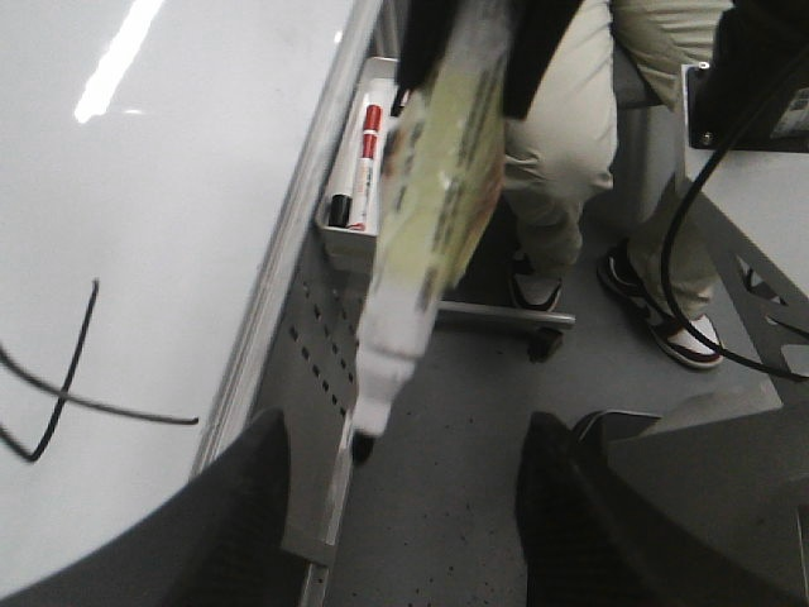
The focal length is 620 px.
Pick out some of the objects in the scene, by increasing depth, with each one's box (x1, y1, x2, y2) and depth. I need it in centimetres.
red marker: [348, 104, 383, 231], 52.1 cm
white tray: [315, 57, 397, 273], 52.4 cm
black sneaker: [509, 250, 561, 312], 118.6 cm
black sneaker: [598, 240, 723, 371], 119.5 cm

